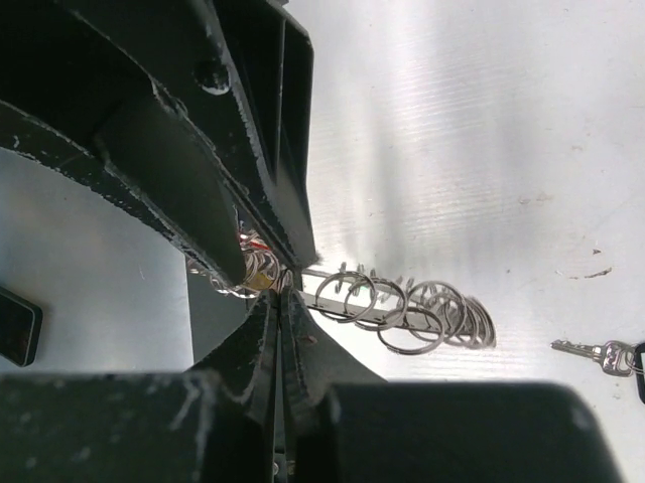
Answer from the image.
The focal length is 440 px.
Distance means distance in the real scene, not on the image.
I'm wondering how far the spot at pixel (468, 67) is from the spot at pixel (404, 276). about 6.9 inches
Taking depth into account, what's the distance between the spot at pixel (311, 247) and the spot at pixel (606, 391)? about 11.6 inches
How far from the camera would you say the spot at pixel (587, 143) is? about 13.2 inches
Does the gap between the lens and the spot at pixel (274, 345) exceed 2.2 inches? Yes or no? yes
the depth at the spot at pixel (311, 247)? about 6.3 inches
Am I right that the spot at pixel (108, 386) is closer to the camera than the spot at pixel (606, 391), or not? Yes or no? yes
Q: distance between the spot at pixel (108, 386) and the spot at pixel (587, 143)? about 14.9 inches
